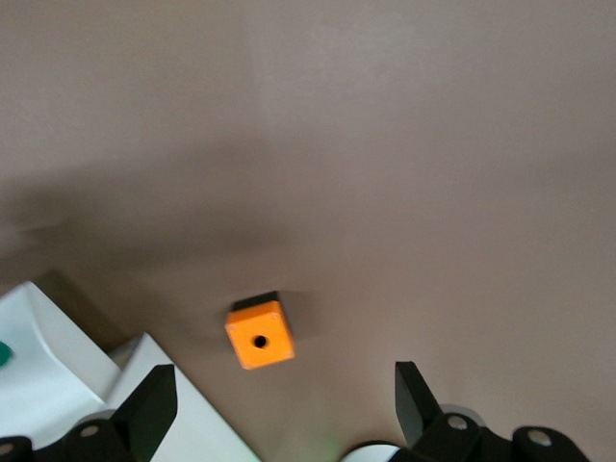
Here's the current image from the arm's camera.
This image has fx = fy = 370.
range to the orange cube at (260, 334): 514 millimetres
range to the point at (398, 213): 529 millimetres
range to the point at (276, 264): 548 millimetres
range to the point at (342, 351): 605 millimetres
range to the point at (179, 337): 581 millimetres
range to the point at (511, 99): 483 millimetres
